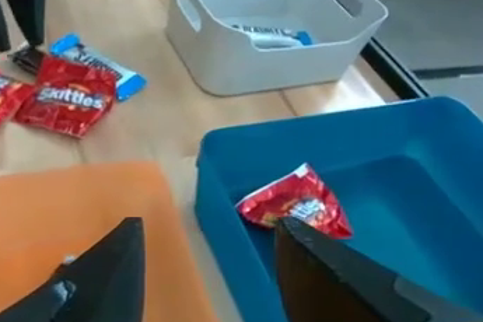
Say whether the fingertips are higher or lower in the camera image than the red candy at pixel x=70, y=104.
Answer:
lower
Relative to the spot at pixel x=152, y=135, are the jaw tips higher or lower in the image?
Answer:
lower
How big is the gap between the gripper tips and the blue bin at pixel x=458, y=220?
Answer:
36.3 centimetres
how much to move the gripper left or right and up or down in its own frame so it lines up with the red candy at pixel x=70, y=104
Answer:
10.3 centimetres left, then 3.2 centimetres down
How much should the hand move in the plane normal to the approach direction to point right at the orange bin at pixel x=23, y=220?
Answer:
11.1 centimetres left, then 8.1 centimetres down
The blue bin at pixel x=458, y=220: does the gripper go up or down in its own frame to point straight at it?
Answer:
down
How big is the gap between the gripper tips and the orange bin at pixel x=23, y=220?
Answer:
21.5 centimetres
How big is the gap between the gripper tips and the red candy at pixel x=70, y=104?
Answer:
30.0 centimetres
